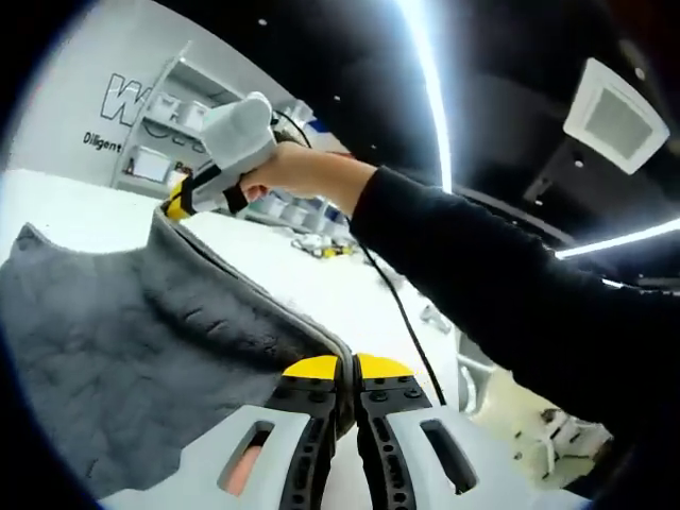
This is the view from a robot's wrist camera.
Q1. Estimate the real-world distance between the surface at (228, 129) and the surface at (285, 266).
A1. 508 millimeters

Q2. Estimate the distance between the camera and the surface at (210, 123).
A2. 147 millimeters

Q3. what depth is the surface at (228, 129) at
A3. 152 millimeters

Q4. What distance is the surface at (342, 84) from the camera at?
A4. 2437 millimeters

Q5. How far does the camera sit from the surface at (291, 286)?
A5. 489 millimeters

